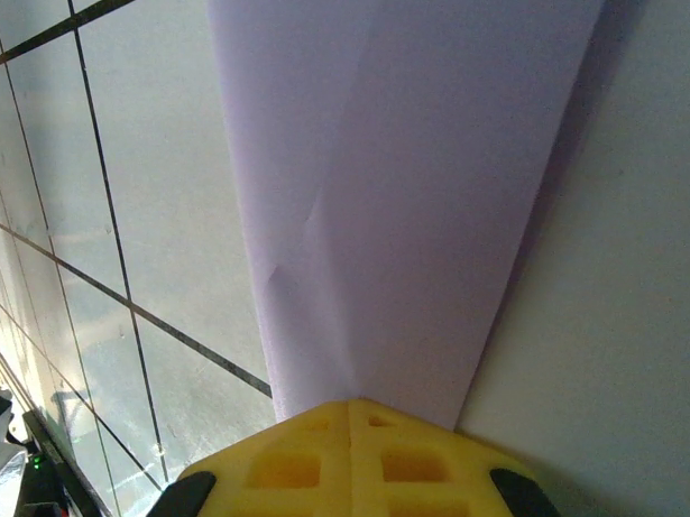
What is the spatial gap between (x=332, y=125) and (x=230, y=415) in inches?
3.89

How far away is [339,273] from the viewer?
8.6 centimetres

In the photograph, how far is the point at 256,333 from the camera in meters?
0.113

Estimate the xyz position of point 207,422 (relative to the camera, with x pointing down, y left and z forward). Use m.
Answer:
(0.056, 0.047, 0.150)

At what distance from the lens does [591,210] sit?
0.053 metres

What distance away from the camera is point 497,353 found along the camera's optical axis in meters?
0.067

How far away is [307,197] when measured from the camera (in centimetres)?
8.7

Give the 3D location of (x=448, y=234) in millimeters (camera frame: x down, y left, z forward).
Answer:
(-4, -16, 68)

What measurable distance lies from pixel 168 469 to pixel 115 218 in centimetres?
11.4

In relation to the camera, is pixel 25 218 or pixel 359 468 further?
pixel 25 218

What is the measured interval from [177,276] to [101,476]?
254 mm

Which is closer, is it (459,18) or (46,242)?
(459,18)

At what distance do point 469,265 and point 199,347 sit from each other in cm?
10.1

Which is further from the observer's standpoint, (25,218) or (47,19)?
(25,218)

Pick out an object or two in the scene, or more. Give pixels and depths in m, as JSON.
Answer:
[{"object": "folded lavender paper", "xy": [419, 188], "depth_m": 0.069}]

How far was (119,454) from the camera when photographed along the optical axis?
9.92 inches

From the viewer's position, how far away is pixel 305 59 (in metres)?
0.078

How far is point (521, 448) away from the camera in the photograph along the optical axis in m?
0.068
